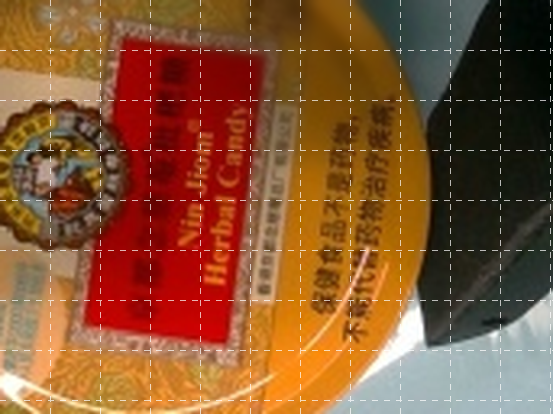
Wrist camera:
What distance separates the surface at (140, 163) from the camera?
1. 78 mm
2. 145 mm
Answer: 1.
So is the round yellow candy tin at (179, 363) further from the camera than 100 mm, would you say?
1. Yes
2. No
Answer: 2.
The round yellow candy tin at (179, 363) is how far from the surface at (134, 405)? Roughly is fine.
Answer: 7 mm
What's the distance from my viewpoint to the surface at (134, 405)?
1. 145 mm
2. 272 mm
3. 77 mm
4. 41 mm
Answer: 3.
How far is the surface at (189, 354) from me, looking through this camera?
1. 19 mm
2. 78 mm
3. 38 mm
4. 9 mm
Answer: 2.
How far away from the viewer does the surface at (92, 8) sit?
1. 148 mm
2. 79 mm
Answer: 2.
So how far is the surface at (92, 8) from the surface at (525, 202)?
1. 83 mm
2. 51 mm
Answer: 2.
